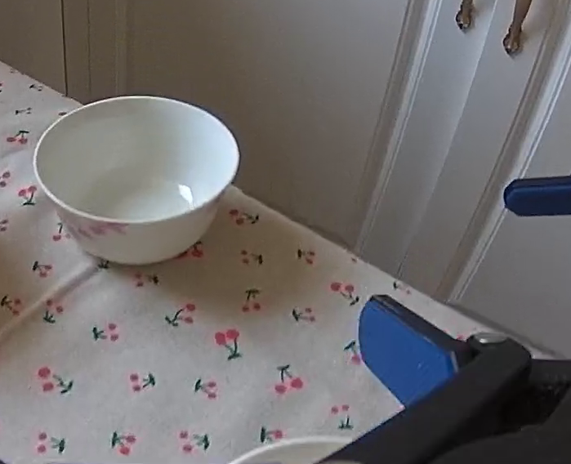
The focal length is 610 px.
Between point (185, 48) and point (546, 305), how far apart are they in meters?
0.608

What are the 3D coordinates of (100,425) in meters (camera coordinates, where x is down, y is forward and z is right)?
(0.090, 0.259, -0.080)

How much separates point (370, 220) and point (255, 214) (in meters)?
0.486

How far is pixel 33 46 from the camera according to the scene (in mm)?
878

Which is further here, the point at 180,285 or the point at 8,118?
the point at 8,118

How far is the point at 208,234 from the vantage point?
0.352 m

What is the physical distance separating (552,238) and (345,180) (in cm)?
28.8

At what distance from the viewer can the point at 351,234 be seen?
0.868 metres

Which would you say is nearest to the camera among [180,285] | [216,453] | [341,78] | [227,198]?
[216,453]

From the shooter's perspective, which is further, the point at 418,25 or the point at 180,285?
the point at 418,25

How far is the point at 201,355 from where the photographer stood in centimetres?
29.5

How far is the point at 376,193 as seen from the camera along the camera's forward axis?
2.645ft

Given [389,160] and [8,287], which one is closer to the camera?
[8,287]

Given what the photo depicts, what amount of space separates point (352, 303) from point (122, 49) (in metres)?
0.705

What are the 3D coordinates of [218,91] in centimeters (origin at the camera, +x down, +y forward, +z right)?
(-19.9, 84.3, -9.3)

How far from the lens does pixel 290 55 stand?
2.450 ft

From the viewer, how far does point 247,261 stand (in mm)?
342

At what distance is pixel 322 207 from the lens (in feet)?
2.852

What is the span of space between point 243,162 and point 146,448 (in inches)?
26.57

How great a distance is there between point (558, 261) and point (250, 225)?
0.496m

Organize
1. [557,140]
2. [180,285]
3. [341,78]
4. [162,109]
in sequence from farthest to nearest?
[341,78] > [557,140] > [162,109] > [180,285]

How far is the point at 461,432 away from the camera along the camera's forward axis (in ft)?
0.256

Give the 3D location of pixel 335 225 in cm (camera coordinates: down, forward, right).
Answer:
(-0.9, 87.4, 7.2)
